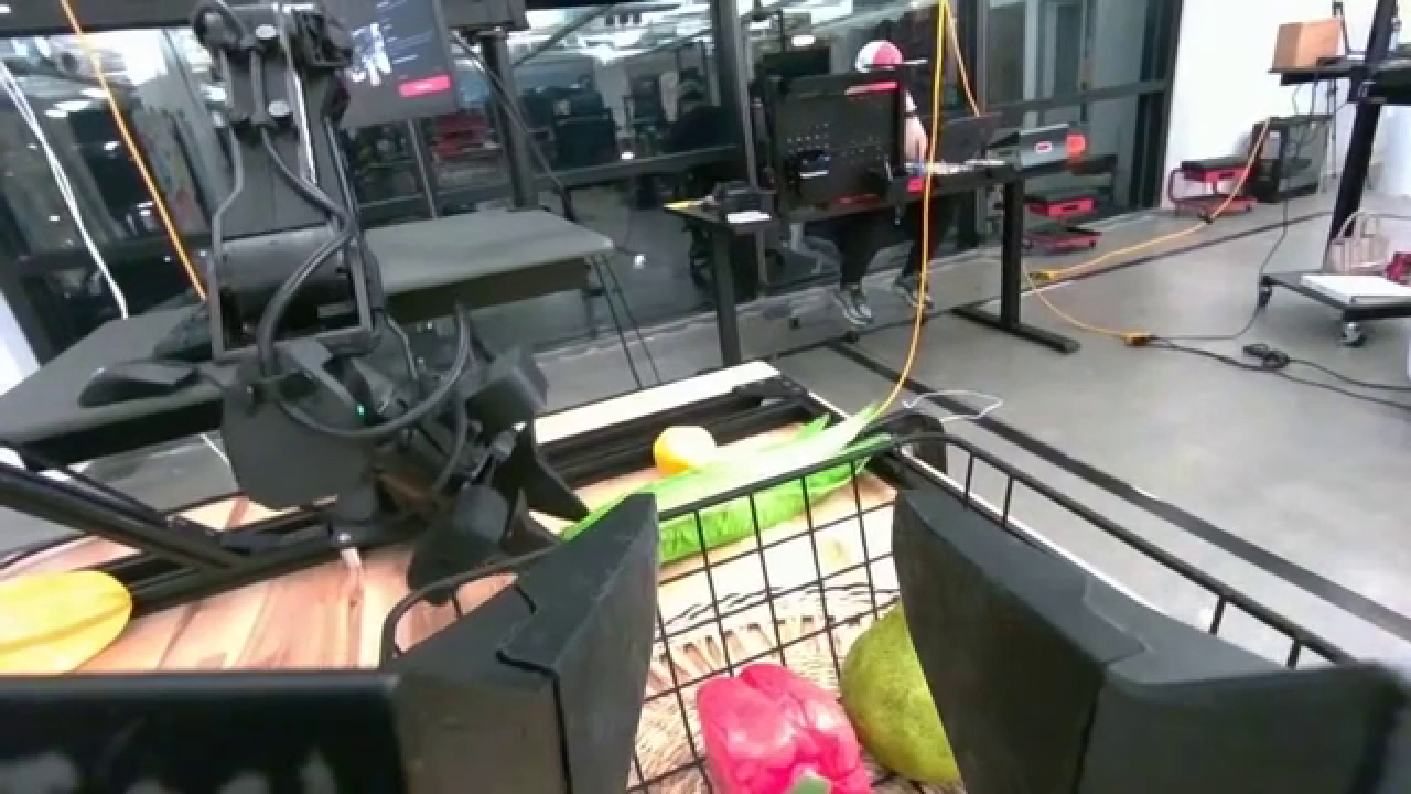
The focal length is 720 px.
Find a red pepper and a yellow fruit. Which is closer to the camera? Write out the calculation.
Red pepper: at (781, 739), depth ≈ 29.5 cm
Yellow fruit: at (684, 451), depth ≈ 59.3 cm
Compare the depths: 29.5 < 59.3
Answer: red pepper
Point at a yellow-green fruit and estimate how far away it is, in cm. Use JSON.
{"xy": [885, 687], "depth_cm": 31.6}
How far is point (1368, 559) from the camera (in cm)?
158.7
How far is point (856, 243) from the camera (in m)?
2.621
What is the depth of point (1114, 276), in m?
3.605
